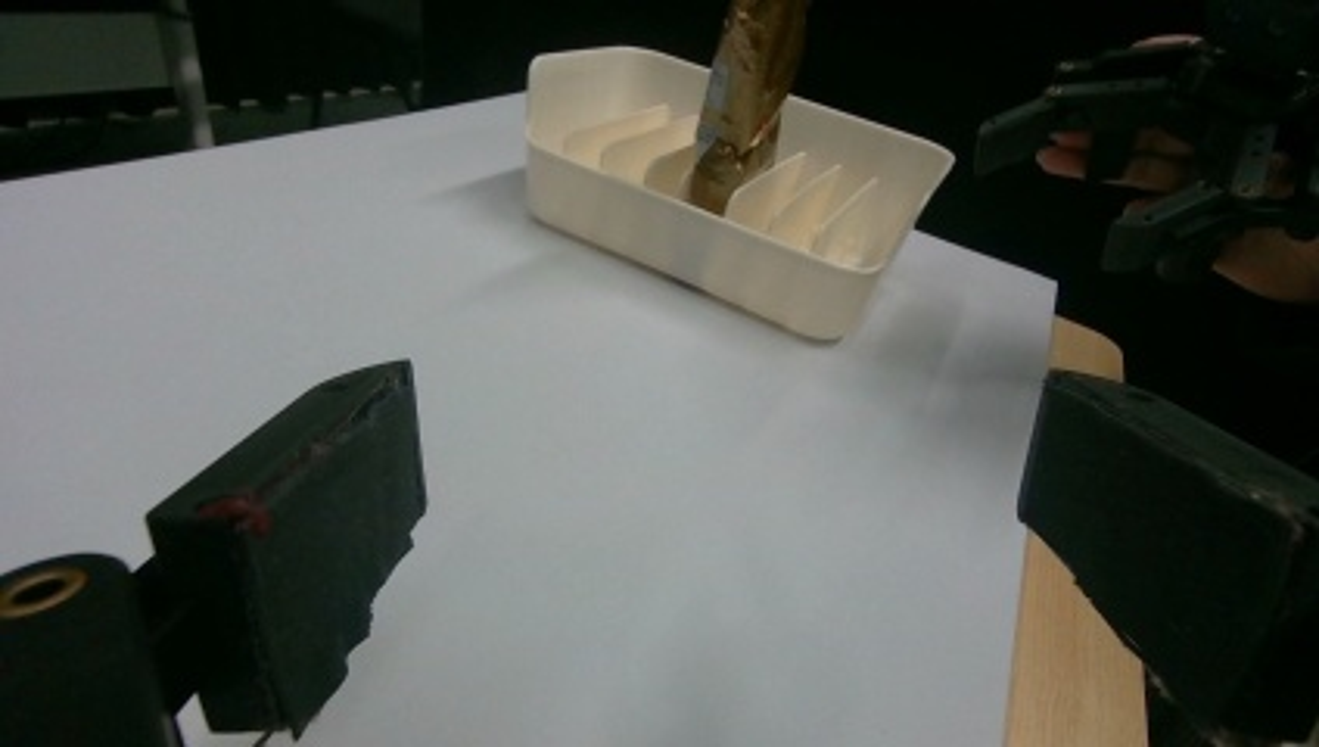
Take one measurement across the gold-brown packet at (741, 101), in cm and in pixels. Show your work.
Real size: about 4.1 cm
Edges: (708, 93), (780, 112)
Size in the image = sqrt((780 - 708)^2 + (112 - 93)^2) = 74 px
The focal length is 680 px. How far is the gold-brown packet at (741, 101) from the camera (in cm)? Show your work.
Depth = focal length * real size / size in the image = 680 * 4.1 / 74 = 37.7 cm
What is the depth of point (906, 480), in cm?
29.2
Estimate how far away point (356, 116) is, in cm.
224.7
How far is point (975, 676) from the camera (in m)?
0.218
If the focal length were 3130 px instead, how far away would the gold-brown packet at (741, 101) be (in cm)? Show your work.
Depth = focal length * real size / size in the image = 3130 * 4.1 / 74 = 173.4 cm
